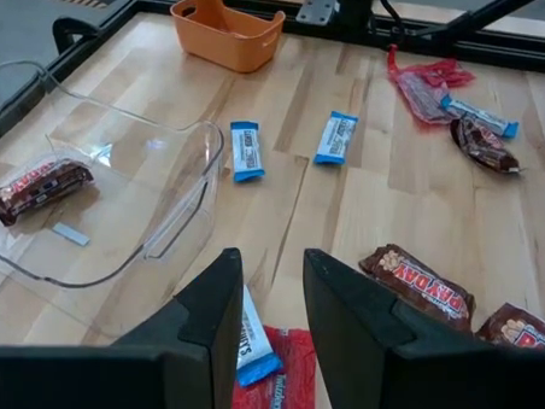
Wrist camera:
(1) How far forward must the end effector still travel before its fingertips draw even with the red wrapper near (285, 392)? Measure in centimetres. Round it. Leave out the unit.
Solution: 12
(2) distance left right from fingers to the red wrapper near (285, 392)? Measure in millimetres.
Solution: 23 right
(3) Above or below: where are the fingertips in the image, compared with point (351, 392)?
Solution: above
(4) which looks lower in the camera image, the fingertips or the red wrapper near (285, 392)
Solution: the red wrapper near (285, 392)
